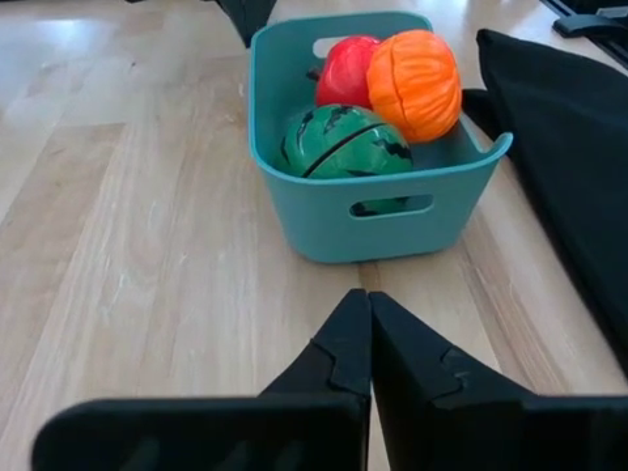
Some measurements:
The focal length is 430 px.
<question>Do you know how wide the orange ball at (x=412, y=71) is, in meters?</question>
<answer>0.042 m.</answer>
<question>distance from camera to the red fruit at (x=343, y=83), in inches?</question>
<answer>8.8 in.</answer>
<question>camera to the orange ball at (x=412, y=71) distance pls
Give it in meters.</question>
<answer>0.188 m.</answer>
